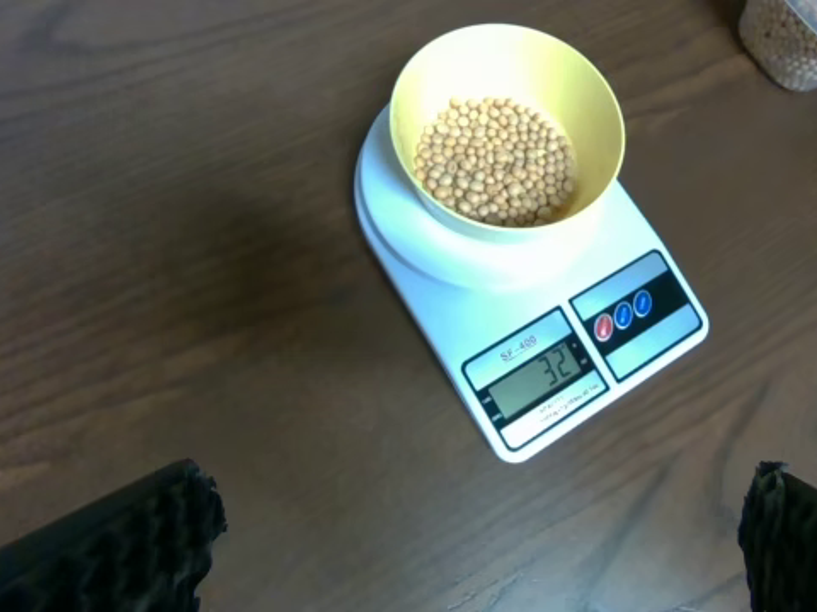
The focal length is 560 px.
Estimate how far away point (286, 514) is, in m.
0.287
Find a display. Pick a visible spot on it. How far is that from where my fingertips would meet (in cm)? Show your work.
Where the fingertips would meet: at (481, 501), depth ≈ 9.5 cm
Display: at (552, 368), depth ≈ 30.8 cm
Ahead = object depth - fingertip depth = 30.8 - 9.5 = 21.3 cm
Right of the fingertips ≈ 3.7 cm
Down from the fingertips ≈ 0.1 cm
Distance = √(ahead² + right² + down²) = √(21.3² + 3.7² + 0.1²) = 21.6 cm
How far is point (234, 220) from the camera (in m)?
0.330
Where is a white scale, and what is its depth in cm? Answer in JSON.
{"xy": [555, 317], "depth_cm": 31.3}
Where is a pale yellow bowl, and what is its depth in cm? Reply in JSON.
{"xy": [494, 60], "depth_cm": 30.3}
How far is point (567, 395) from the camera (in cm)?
30.7
